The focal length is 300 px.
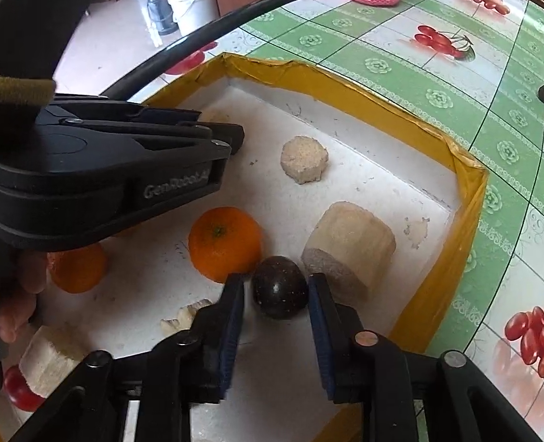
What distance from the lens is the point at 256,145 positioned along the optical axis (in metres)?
0.180

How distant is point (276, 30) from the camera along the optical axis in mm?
244

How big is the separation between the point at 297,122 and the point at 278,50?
0.097 m

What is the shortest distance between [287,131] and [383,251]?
10.3 centimetres

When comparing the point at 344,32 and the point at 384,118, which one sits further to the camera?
the point at 344,32

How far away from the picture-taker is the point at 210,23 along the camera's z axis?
0.811 ft

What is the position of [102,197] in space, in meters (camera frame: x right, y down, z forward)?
(-0.039, -0.005, 0.061)

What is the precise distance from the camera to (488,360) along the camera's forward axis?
111 millimetres

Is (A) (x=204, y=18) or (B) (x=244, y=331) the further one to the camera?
(A) (x=204, y=18)

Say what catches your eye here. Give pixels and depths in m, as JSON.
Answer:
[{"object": "orange", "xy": [224, 243], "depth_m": 0.126}, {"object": "dark plum", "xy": [280, 287], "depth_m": 0.115}]

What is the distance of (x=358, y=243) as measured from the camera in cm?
11.3

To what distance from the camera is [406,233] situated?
0.145 meters

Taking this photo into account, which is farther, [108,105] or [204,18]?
[204,18]

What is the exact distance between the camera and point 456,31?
0.238 metres

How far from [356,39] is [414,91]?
0.278 ft

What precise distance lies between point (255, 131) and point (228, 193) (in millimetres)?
48

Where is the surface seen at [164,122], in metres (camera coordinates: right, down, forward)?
(-0.061, -0.055, 0.153)

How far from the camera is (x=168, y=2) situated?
52.93 inches
